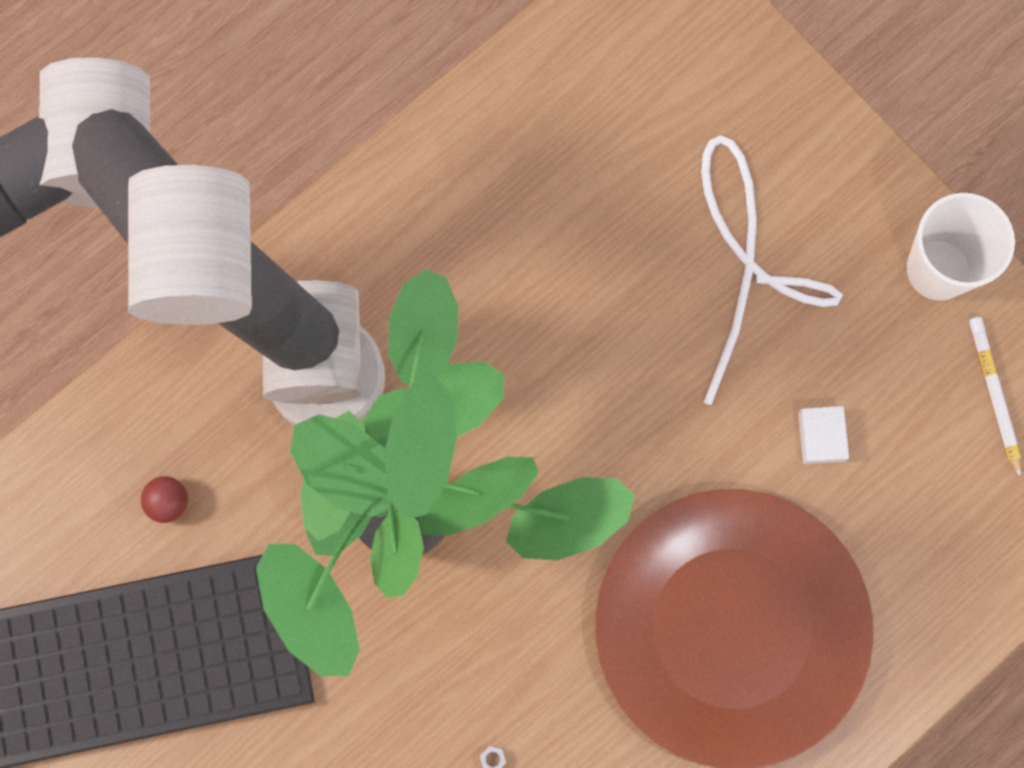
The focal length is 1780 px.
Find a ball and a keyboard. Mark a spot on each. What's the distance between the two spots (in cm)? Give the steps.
Ball: pixel (164, 499), depth: about 148.4 cm
Keyboard: pixel (141, 662), depth: about 147.9 cm
Offset across the image: about 13.6 cm
Depth offset = 148.4 - 147.9 = 0.5 cm
Distance = sqrt(offset across the image^2 + depth offset^2) = sqrt(13.6^2 + 0.5^2) = 13.6 cm
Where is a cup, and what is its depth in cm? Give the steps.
Pixel: (959, 246)
Opposite edges: (907, 265), (1008, 221)
Size in pixels = sqrt((1008 - 907)^2 + (265 - 221)^2) = 110 px
Actual size: about 9.1 cm
Depth = focal length * actual size / size in pixels = 1780 * 9.1 / 110 = 147.3 cm
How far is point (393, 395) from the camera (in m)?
1.373
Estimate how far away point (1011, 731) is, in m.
2.296
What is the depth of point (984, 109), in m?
2.464
